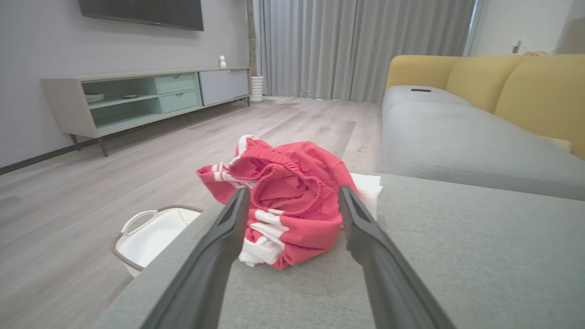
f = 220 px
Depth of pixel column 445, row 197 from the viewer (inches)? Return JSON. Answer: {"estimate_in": 15.1}
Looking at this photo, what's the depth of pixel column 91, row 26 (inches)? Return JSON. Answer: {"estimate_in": 59.9}
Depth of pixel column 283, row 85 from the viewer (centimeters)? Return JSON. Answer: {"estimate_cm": 397.9}
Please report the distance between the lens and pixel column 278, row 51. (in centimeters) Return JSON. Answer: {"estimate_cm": 376.1}
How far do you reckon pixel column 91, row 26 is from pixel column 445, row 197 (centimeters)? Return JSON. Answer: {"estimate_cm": 234.7}
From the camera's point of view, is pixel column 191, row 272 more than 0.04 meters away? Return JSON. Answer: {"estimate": true}
